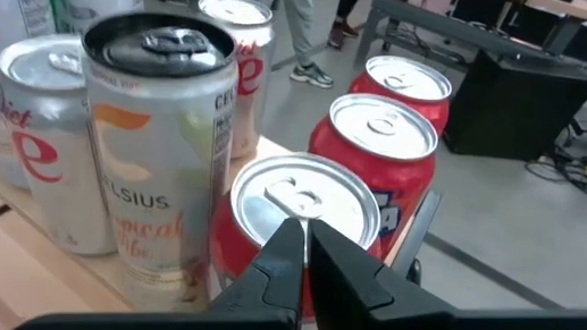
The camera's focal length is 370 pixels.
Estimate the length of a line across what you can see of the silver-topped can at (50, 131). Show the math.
True size ≈ 12.3 cm
Opposite edges: (34, 39), (71, 251)
Size in pixels = √((71 − 34)² + (251 − 39)²) = 215 px
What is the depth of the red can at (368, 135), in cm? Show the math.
True size ≈ 6.7 cm
Opposite edges: (342, 96), (417, 206)
Size in pixels = √((417 − 342)² + (206 − 96)²) = 133 px
Depth = focal length × true size ÷ size in pixels = 370 × 6.7 ÷ 133 = 18.6 cm
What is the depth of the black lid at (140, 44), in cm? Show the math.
True size ≈ 5.2 cm
Opposite edges: (83, 42), (234, 48)
Size in pixels = √((234 − 83)² + (48 − 42)²) = 151 px
Depth = focal length × true size ÷ size in pixels = 370 × 5.2 ÷ 151 = 12.7 cm
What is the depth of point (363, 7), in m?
3.14
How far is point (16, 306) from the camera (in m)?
0.35
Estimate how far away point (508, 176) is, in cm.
209.4
